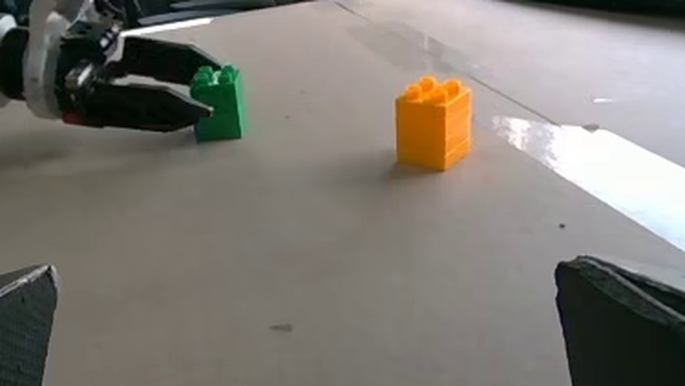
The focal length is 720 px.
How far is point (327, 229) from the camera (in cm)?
34.3
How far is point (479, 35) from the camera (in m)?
0.603
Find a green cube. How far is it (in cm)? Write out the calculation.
Pixel: (214, 86)
Opposite edges: (214, 70), (223, 139)
Span in the image = sqrt((223 - 214)^2 + (139 - 70)^2) = 70 px
Physical span: about 4.4 cm
Depth = focal length * physical span / span in the image = 720 * 4.4 / 70 = 45.3 cm
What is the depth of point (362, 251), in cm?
32.3
